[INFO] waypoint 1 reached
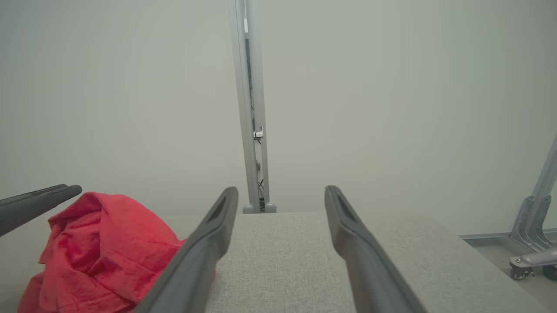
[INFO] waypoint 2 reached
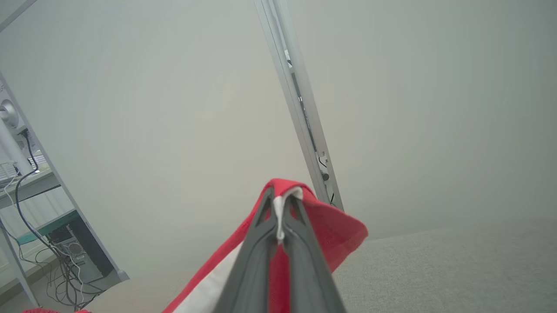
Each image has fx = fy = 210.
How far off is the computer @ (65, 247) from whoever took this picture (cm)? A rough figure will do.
around 134cm
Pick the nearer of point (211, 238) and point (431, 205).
point (431, 205)
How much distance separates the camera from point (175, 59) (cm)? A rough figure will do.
around 61cm
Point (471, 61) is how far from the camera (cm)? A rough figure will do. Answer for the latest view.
around 49cm
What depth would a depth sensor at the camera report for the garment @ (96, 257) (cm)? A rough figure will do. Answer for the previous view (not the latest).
around 21cm
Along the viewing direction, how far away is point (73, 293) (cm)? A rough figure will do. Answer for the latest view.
around 135cm
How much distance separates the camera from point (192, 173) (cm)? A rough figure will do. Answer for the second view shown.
around 72cm
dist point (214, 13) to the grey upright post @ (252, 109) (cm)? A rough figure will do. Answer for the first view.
around 25cm
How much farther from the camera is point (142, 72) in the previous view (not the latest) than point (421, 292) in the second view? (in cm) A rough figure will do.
30cm
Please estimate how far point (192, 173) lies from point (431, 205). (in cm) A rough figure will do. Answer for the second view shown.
around 75cm
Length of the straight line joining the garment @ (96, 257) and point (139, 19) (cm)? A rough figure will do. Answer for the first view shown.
around 61cm
